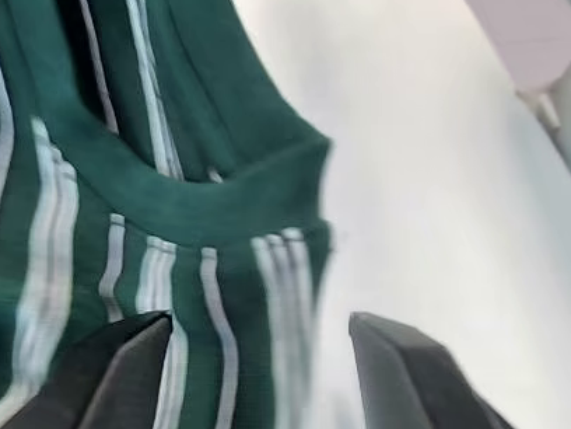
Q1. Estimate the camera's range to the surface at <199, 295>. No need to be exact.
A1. The depth is 5in.

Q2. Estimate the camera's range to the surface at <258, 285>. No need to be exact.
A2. The depth is 5in.

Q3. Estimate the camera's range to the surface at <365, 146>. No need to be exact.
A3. The depth is 7in.

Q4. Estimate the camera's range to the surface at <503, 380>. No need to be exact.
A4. The depth is 5in.

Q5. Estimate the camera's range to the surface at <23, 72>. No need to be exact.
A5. The depth is 5in.

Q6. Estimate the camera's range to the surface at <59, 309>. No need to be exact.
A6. The depth is 4in.

